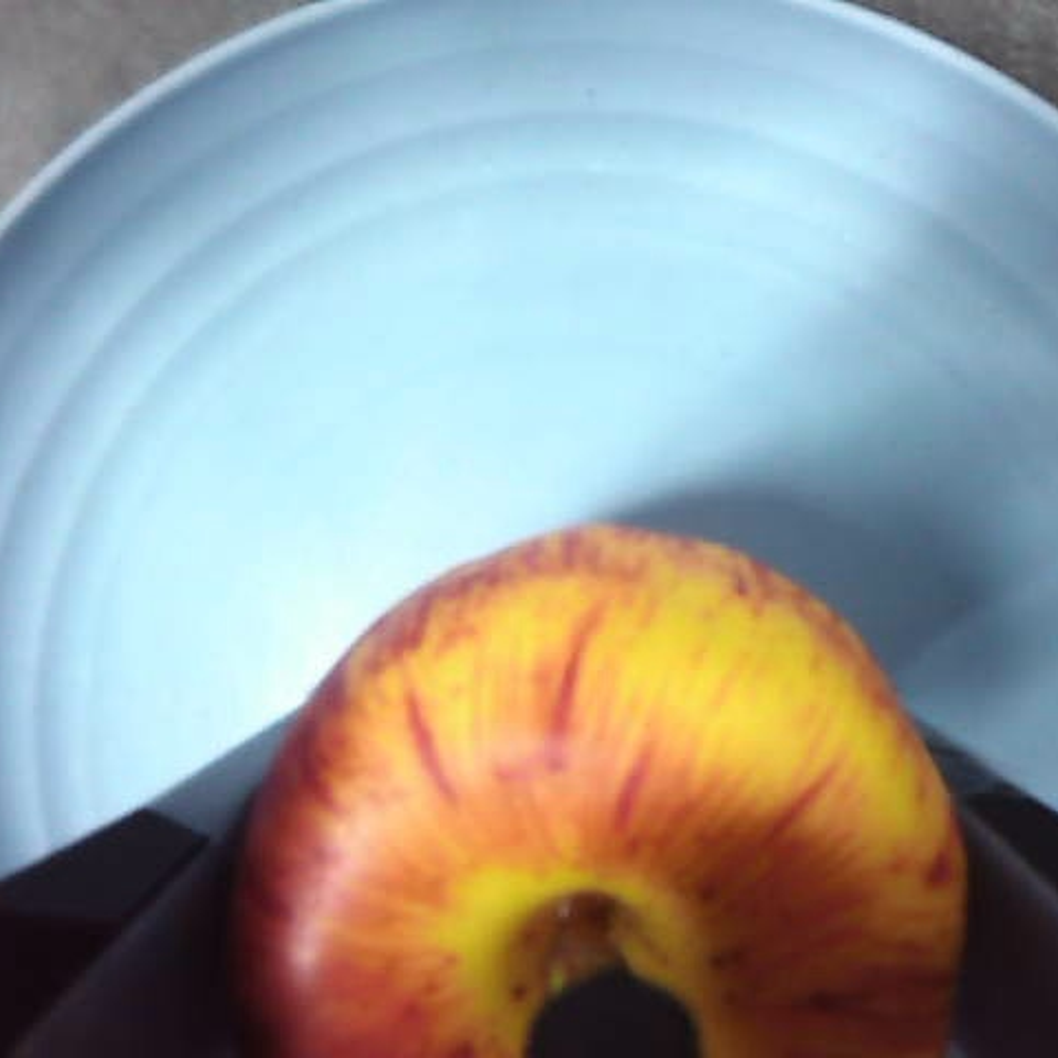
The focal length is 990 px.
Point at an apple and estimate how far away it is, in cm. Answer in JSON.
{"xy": [611, 750], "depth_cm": 7.4}
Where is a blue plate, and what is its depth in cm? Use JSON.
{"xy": [411, 287], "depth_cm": 13.7}
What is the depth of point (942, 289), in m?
0.13
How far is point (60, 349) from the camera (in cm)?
13.4
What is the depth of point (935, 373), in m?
0.13
